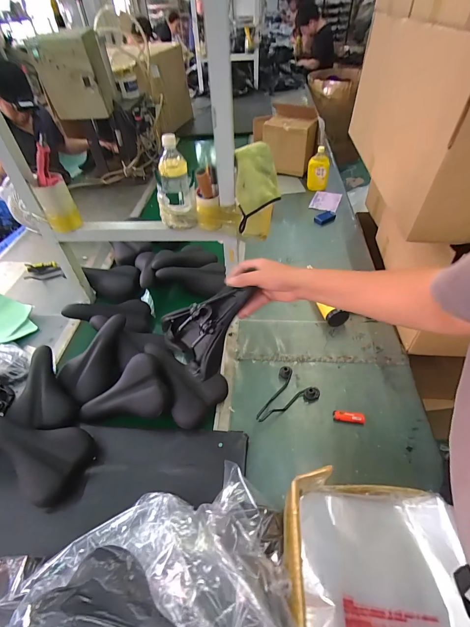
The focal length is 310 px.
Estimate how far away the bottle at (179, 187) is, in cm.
80.4
